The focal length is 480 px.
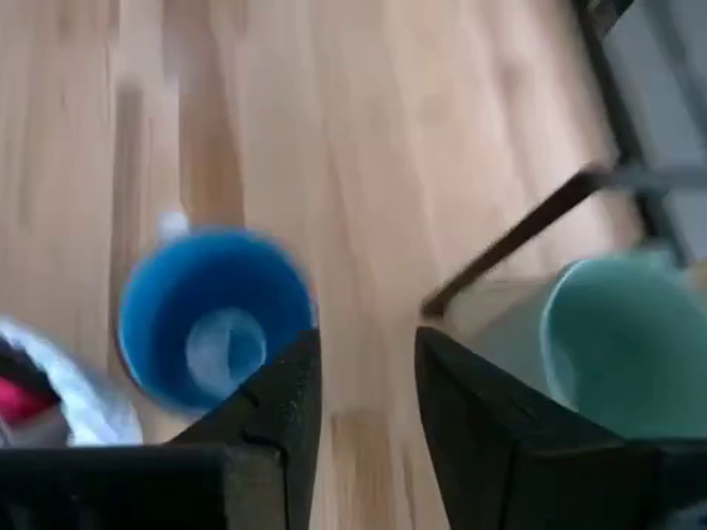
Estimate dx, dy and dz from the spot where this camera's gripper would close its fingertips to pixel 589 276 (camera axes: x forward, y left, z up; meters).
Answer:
(0.125, -0.108, 0.013)

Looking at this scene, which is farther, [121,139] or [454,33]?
[454,33]

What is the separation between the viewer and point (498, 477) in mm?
67

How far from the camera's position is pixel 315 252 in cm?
33.2

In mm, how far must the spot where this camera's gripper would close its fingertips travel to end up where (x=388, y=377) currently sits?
214

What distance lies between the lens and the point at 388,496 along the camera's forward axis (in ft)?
0.958

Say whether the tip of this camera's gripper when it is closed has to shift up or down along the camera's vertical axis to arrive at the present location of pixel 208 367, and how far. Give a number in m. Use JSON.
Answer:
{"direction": "down", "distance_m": 0.043}

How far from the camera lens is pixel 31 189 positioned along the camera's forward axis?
300 mm

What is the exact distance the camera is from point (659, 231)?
1.291 feet

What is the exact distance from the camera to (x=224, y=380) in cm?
28.4

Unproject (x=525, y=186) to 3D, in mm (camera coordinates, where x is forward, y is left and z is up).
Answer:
(390, -137, 63)

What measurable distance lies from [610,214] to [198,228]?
32.6cm

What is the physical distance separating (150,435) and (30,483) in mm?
270

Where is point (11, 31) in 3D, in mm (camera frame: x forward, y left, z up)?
(332, 249, 170)

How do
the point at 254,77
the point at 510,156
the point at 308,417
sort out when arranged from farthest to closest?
the point at 510,156 → the point at 254,77 → the point at 308,417

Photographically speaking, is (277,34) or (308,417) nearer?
(308,417)

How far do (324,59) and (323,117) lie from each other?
5.5 cm

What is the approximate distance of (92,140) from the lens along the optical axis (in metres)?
0.321

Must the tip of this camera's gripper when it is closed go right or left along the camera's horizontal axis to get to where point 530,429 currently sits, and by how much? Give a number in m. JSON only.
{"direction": "right", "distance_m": 0.019}

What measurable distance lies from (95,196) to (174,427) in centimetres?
16.0

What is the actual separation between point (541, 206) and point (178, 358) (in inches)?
7.90

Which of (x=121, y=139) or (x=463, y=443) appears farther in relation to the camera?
(x=121, y=139)

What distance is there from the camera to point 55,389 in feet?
0.566

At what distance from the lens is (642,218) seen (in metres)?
0.406

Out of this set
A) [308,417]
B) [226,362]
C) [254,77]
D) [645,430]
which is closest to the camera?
[308,417]

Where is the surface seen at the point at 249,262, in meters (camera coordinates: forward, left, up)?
(0.232, 0.051, 0.001)

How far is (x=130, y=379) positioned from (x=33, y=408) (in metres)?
0.107
